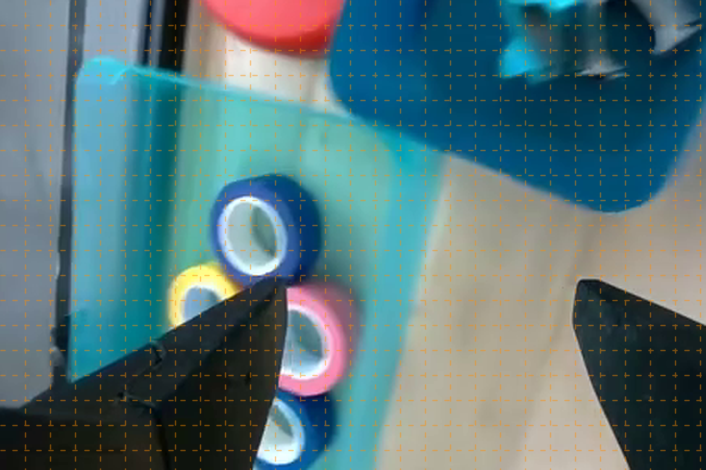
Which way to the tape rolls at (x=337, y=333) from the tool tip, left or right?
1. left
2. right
1

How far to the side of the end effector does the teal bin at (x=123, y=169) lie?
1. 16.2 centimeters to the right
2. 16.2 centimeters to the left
2

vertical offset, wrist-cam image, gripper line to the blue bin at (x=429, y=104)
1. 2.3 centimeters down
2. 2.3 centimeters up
2

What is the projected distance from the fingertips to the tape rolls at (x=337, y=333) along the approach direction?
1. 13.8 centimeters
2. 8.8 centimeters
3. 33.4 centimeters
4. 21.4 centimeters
1

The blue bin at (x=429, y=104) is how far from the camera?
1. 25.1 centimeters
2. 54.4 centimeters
1

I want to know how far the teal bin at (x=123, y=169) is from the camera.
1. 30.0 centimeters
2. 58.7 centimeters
1

